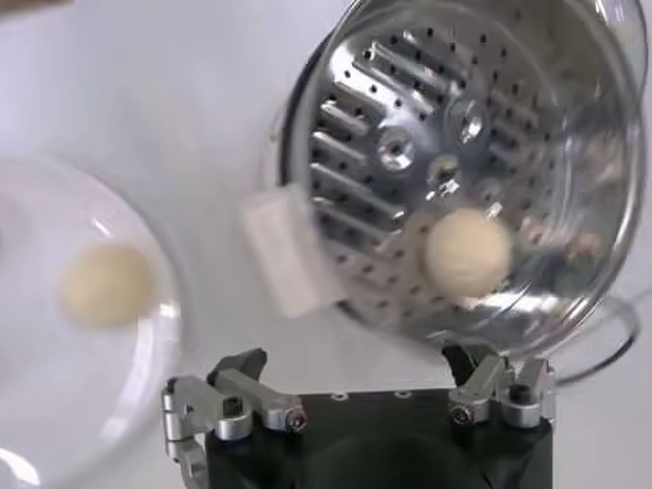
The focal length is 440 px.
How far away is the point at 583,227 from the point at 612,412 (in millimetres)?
399

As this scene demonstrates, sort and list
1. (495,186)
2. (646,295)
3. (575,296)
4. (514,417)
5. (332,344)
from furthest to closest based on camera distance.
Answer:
(646,295), (332,344), (495,186), (575,296), (514,417)

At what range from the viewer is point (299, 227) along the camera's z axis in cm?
29.5

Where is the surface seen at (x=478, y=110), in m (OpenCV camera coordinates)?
(0.138, -0.120, 0.393)

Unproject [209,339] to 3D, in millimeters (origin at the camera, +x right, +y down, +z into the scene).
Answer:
(-129, 105, 484)

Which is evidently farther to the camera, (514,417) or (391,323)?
(391,323)

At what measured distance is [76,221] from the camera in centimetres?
42.4

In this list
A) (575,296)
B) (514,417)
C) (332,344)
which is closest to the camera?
(514,417)

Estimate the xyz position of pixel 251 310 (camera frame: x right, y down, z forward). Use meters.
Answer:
(-0.084, 0.075, 0.498)

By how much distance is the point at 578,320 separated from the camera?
1.174 ft

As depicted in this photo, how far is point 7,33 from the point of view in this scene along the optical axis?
404mm

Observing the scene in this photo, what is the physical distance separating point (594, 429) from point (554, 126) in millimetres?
482

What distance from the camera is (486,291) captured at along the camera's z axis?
1.229 ft

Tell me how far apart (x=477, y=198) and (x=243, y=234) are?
0.249 metres

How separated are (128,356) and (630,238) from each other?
1.585 feet

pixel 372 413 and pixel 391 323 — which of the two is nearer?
pixel 372 413

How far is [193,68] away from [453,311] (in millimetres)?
358

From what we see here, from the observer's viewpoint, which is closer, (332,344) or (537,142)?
(537,142)

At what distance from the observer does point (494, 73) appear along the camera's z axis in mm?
396

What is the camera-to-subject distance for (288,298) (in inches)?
12.00

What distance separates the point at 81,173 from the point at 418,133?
1.035 feet

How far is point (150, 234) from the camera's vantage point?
1.428ft

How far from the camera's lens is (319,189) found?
13.91 inches
